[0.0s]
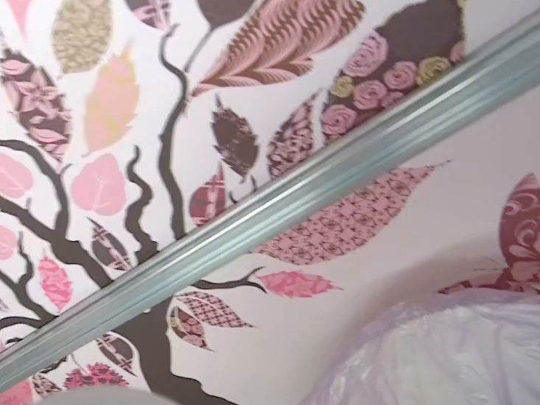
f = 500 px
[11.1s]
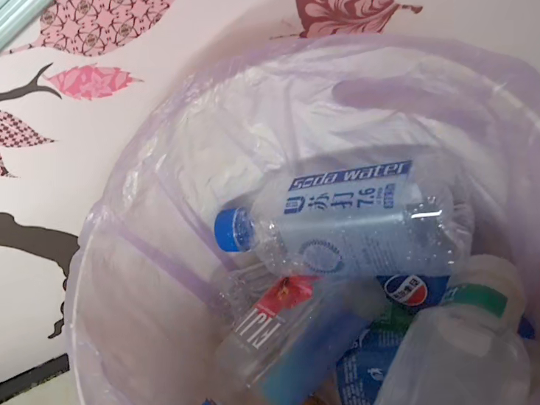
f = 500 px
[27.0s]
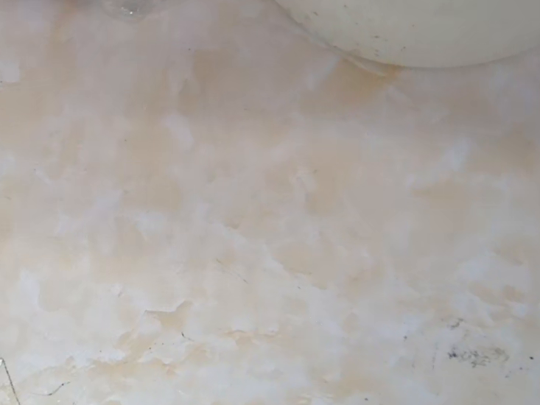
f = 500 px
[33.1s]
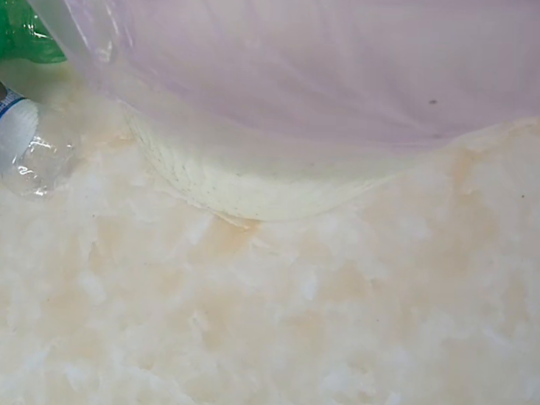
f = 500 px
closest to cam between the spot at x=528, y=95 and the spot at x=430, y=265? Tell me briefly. Closer: the spot at x=528, y=95
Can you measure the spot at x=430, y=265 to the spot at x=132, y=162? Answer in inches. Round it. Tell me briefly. Roughly 9 inches in a straight line.
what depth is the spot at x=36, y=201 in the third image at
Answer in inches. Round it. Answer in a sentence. That's 12 inches.
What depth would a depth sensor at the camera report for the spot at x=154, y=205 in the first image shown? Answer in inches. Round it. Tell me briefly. 18 inches.
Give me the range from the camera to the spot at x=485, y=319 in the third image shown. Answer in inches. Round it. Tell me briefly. About 12 inches.
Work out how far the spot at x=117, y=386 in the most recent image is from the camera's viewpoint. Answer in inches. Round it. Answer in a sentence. It's roughly 13 inches from the lens.
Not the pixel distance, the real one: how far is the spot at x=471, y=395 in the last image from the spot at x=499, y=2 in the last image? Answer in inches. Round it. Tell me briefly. Looks like 13 inches.
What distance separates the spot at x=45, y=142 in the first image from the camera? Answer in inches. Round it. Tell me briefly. Estimated at 16 inches.
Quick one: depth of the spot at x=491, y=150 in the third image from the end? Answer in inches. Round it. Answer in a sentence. It's about 12 inches away.
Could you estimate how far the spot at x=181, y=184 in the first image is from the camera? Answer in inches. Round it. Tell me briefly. Roughly 18 inches.
